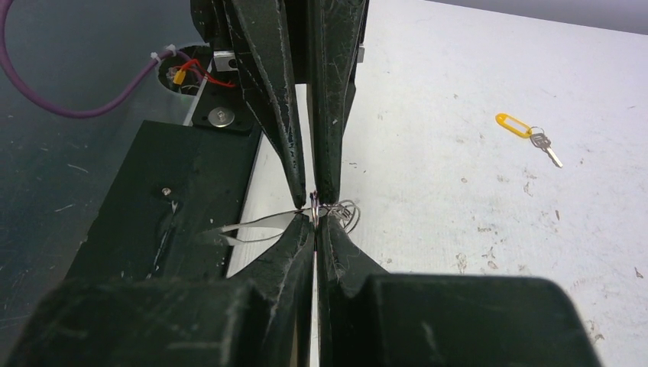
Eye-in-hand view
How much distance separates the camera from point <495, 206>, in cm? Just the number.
37.1
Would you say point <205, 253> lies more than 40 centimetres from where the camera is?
No.
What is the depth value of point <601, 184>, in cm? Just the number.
40.1
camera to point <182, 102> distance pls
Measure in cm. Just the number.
40.4
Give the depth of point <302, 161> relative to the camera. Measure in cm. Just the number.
12.9
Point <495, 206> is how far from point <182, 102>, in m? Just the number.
0.388
